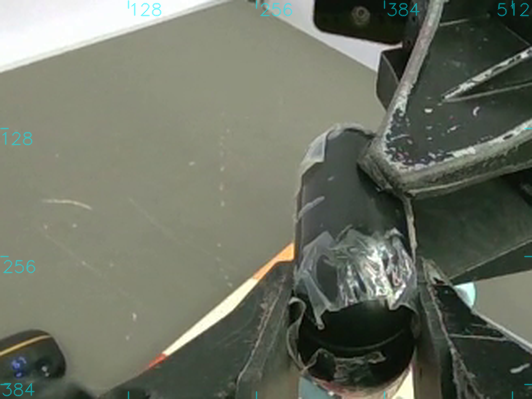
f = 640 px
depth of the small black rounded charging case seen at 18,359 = 15.5 in
